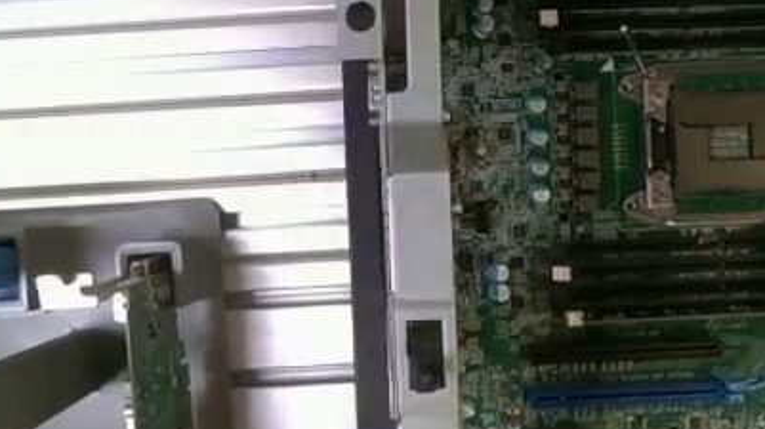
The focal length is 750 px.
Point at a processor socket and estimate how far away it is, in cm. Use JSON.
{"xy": [731, 128], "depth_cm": 35.0}
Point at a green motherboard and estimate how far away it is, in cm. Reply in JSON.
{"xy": [720, 210], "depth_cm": 35.0}
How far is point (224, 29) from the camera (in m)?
0.369
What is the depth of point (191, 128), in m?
0.371
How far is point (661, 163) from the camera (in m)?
0.349
